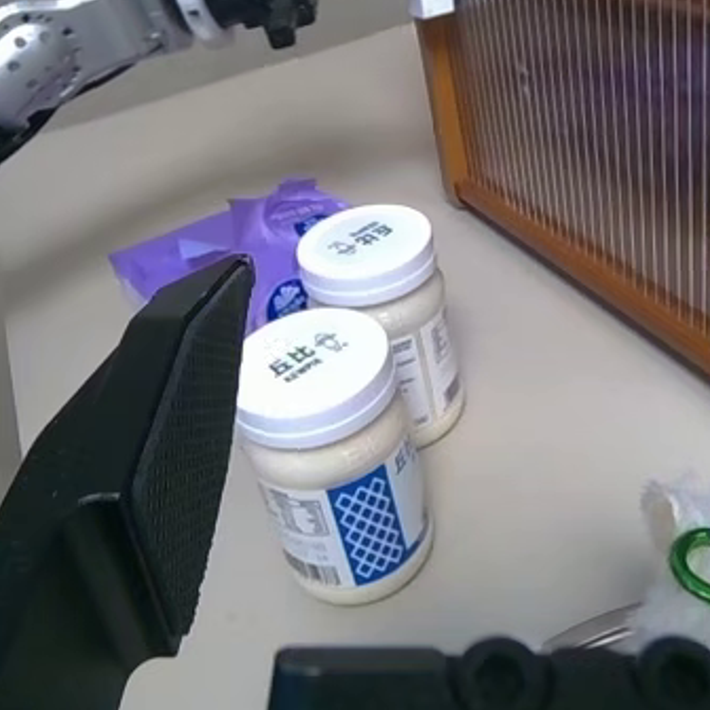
**Question:** How long is the bottle at pixel x=322, y=421 at its longest point?
(A) 10.5 cm
(B) 23.6 cm
(C) 15.7 cm
**Answer:** A

**Question:** What's the distance from my viewpoint to the bottle at pixel x=322, y=421?
(A) 25.8 cm
(B) 56.5 cm
**Answer:** A

**Question:** Width across the bottle at pixel x=322, y=421, please.
(A) 3.6 cm
(B) 5.1 cm
**Answer:** B

